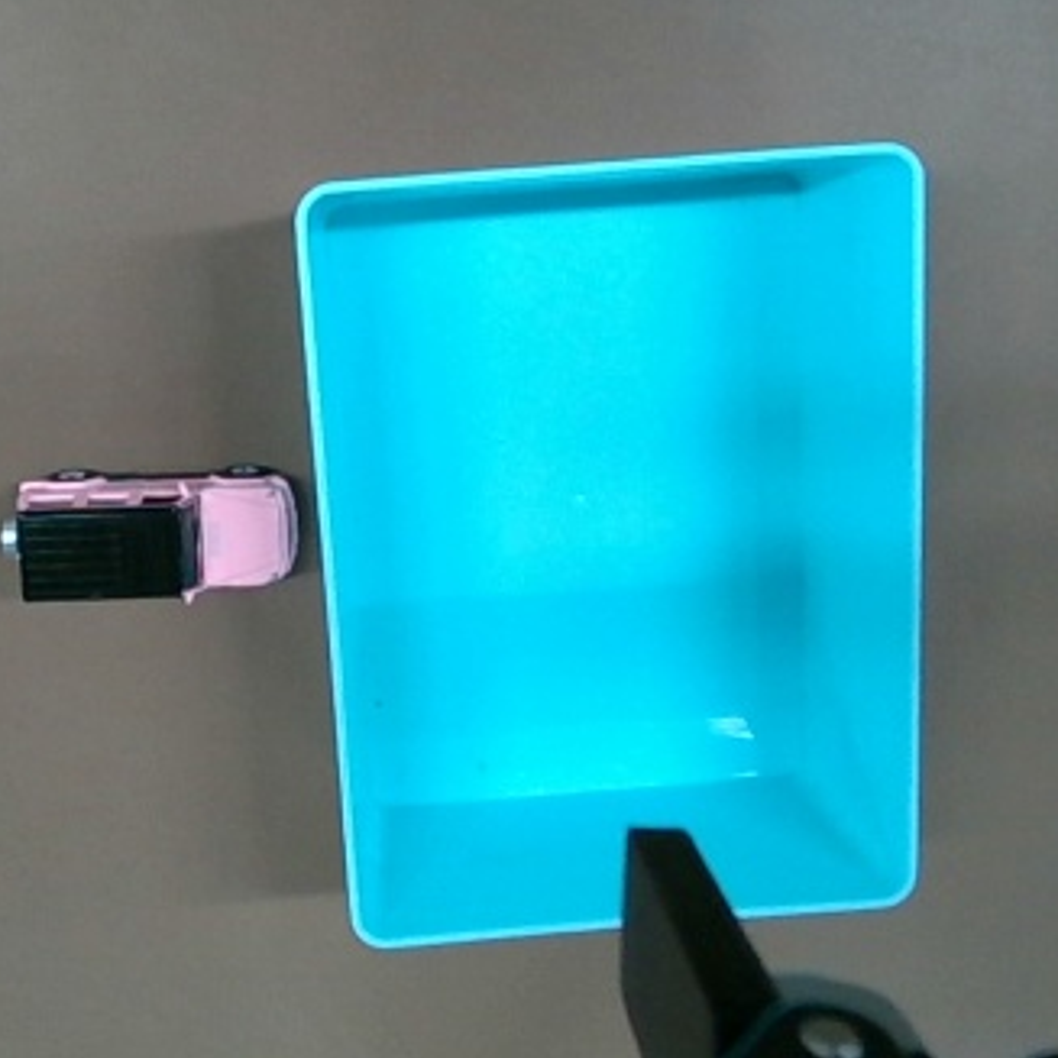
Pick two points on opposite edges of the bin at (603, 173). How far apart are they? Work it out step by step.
Actual span ≈ 26.7 cm
Edges: (324, 569), (924, 522)
Span in the image = √((924 - 324)² + (569 - 522)²) = 602 px
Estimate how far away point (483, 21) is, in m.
0.56
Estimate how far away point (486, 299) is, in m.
0.59
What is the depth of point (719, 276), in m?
0.58
